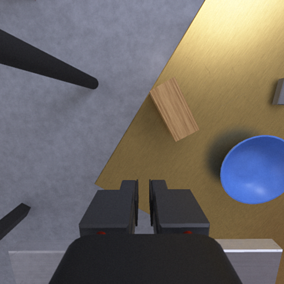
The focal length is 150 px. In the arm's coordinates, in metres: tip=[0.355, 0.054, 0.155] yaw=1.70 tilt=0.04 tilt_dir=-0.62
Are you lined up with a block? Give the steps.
Block: pixel (174, 109)
Spot straight below the gripper: (145, 135)
Gap right in the image ≈ 0.051 m
Gap up in the image ≈ 0.057 m
Image right, in the arm's axes = (cos(yaw), sin(yaw)) = (cos(1.70), sin(1.70)) = (-0.129, 0.992)
Image up, in the arm's axes = (-sin(yaw), cos(yaw)) = (-0.992, -0.129)
Move = gap right × image right + gap up × image up = 0.051 × (-0.129, 0.992) + 0.057 × (-0.992, -0.129) = (-0.063, 0.043) m
New position = tip + move = (0.355, 0.054) + (-0.063, 0.043) = (0.292, 0.097) m
Length of the move = √((-0.063)² + 0.043²) = 0.076 m
Lined up (within 0.02 m)? 0.076 ≥ 0.02, so no
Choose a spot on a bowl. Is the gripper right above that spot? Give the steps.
Bowl: pixel (254, 170)
Spot straight below the gripper: (145, 135)
Gap right in the image ≈ 0.246 m
Gap up in the image ≈ -0.080 m
Image right, in the arm's axes = (cos(yaw), sin(yaw)) = (cos(1.70), sin(1.70)) = (-0.129, 0.992)
Image up, in the arm's axes = (-sin(yaw), cos(yaw)) = (-0.992, -0.129)
Move = gap right × image right + gap up × image up = 0.246 × (-0.129, 0.992) + (-0.080) × (-0.992, -0.129) = (0.048, 0.254) m
New position = tip + move = (0.355, 0.054) + (0.048, 0.254) = (0.403, 0.308) m
Length of the move = √(0.048² + 0.254²) = 0.258 m
Lined up (within 0.02 m)? 0.258 ≥ 0.02, so no
